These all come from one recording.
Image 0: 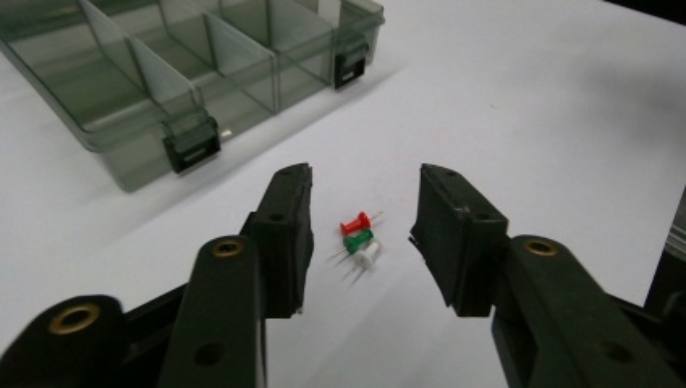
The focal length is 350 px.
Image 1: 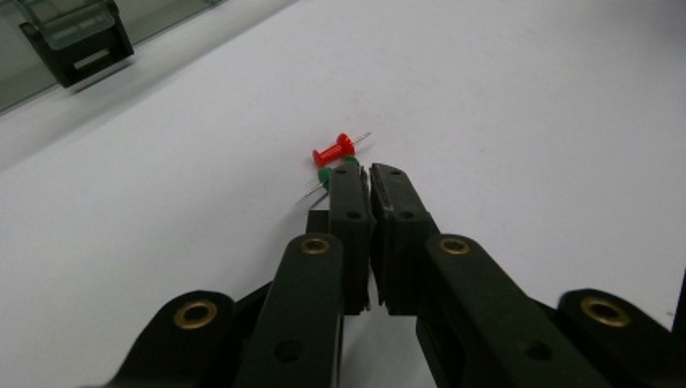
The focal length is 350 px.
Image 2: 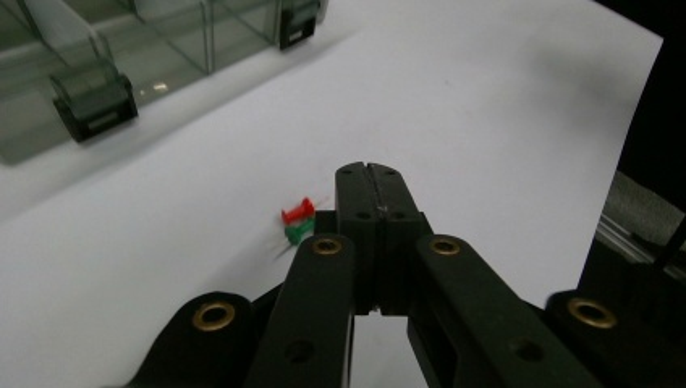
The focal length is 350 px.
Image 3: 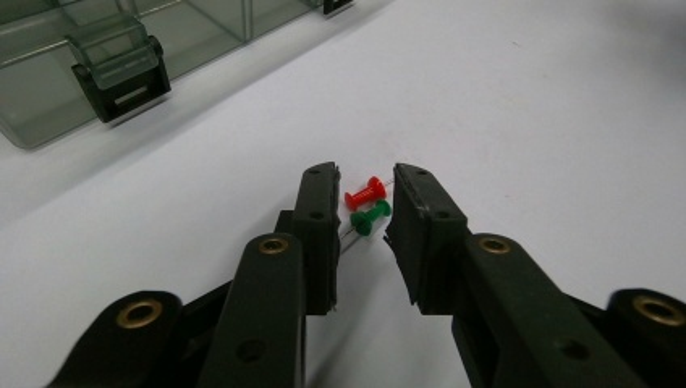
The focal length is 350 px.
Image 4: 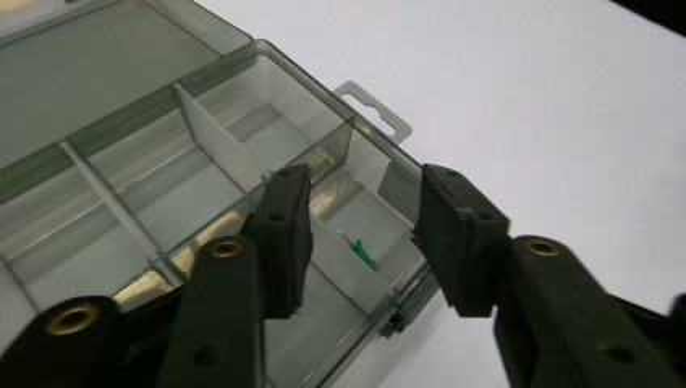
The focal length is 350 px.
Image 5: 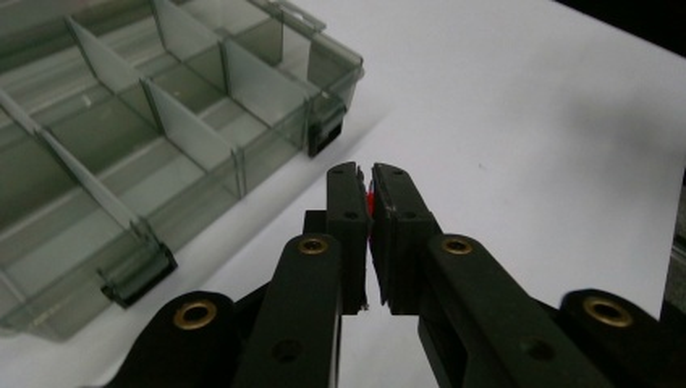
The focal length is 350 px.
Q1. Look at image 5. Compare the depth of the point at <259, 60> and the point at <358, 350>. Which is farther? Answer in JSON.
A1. {"value": "point at <259, 60>"}

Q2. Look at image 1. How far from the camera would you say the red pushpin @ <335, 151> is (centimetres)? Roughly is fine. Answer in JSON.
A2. {"value_cm": 12}

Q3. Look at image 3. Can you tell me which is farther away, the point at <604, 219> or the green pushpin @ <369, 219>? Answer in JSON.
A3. {"value": "point at <604, 219>"}

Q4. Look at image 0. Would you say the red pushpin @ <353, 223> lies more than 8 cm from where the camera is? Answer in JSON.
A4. {"value": true}

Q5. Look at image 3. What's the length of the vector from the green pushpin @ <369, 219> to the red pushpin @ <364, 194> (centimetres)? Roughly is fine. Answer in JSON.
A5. {"value_cm": 1}

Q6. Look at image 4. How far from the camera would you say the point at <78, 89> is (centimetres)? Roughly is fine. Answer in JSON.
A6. {"value_cm": 19}

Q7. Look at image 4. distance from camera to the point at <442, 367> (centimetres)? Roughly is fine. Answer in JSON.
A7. {"value_cm": 15}

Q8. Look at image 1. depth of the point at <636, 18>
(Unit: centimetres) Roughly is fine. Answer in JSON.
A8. {"value_cm": 21}

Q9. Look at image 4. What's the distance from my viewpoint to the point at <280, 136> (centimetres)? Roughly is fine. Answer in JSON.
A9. {"value_cm": 19}

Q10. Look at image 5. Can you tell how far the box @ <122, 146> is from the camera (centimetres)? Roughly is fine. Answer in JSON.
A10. {"value_cm": 18}

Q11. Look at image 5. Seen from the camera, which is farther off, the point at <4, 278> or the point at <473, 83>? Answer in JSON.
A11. {"value": "point at <473, 83>"}

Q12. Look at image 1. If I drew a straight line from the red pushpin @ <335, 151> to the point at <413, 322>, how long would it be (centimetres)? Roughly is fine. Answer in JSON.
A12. {"value_cm": 6}

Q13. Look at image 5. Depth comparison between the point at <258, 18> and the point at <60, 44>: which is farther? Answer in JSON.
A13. {"value": "point at <258, 18>"}

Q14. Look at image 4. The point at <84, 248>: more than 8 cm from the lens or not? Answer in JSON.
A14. {"value": true}

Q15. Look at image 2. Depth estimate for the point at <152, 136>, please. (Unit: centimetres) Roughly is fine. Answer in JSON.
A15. {"value_cm": 16}

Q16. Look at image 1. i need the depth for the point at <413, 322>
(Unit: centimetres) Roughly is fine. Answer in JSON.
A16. {"value_cm": 10}

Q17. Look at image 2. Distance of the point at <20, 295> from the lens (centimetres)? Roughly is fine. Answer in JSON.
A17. {"value_cm": 11}

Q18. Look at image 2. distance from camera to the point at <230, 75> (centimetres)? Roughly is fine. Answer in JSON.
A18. {"value_cm": 19}

